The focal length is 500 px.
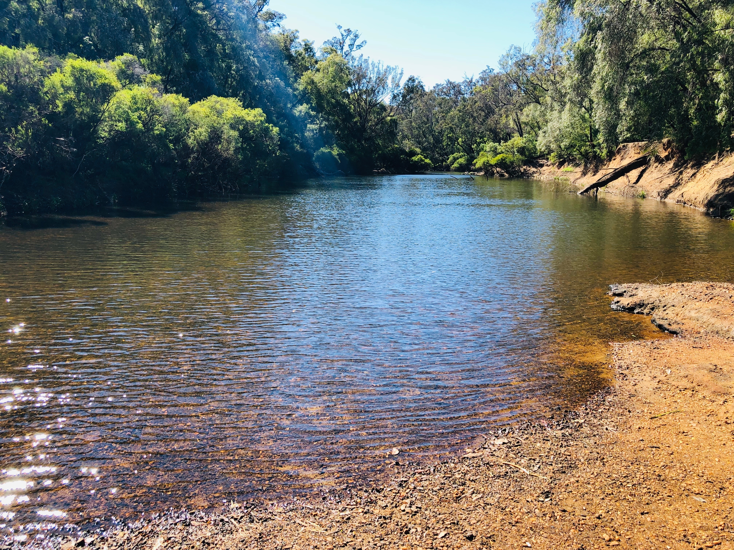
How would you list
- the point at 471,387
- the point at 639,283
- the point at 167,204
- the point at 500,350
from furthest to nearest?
the point at 167,204
the point at 639,283
the point at 500,350
the point at 471,387

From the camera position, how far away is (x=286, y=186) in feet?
177

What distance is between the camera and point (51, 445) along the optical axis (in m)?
6.29

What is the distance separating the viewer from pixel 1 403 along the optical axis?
7387mm

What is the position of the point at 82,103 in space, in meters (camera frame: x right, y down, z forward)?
(-15.63, -9.44, 27.73)

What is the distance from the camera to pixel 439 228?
2597cm

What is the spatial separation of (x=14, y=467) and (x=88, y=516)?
5.16ft

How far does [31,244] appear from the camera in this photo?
19.0 meters

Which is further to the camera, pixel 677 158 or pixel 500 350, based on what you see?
pixel 677 158

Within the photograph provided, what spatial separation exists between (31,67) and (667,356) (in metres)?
29.8

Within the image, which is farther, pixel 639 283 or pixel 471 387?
pixel 639 283

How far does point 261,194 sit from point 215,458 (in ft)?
130

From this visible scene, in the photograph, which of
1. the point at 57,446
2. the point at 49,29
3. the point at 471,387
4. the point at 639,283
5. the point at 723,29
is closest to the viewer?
the point at 57,446

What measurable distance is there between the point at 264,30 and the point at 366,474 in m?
78.3

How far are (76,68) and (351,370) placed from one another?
87.9 ft

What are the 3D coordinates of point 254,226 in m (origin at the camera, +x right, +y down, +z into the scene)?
(-5.72, -2.48, 25.67)

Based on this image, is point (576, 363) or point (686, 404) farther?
point (576, 363)

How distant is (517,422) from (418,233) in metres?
17.8

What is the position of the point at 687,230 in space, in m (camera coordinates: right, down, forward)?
(14.71, -2.06, 23.14)

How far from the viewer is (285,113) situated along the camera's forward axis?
73438 millimetres

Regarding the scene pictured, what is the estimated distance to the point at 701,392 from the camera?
24.2ft

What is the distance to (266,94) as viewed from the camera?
226 feet

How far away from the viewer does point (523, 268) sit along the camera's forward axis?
662 inches
